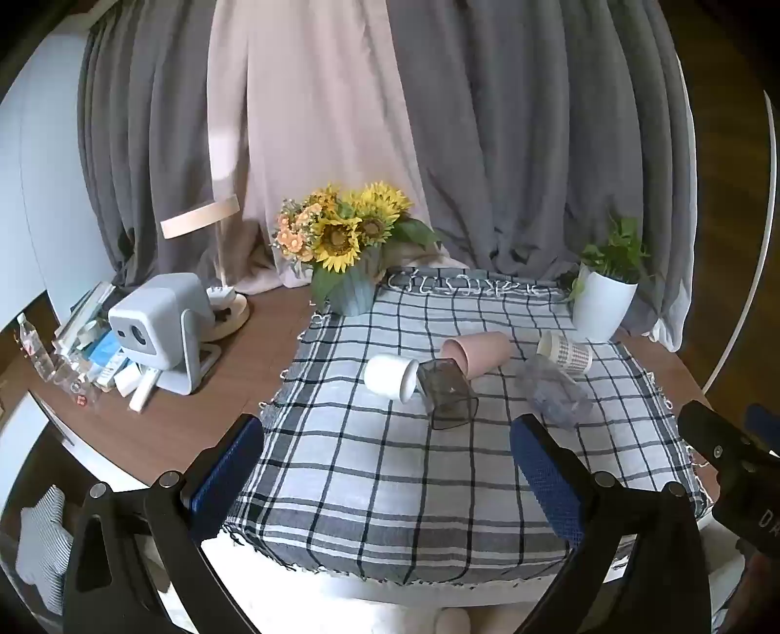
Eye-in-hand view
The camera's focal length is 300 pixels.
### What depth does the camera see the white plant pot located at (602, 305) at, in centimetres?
around 49 cm

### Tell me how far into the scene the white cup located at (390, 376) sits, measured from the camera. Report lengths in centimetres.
around 41 cm

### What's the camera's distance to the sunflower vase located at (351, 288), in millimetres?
around 604 mm

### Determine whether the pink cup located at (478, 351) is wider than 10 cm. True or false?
false

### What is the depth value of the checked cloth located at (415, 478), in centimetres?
around 34 cm

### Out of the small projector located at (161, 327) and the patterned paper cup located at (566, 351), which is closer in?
the small projector

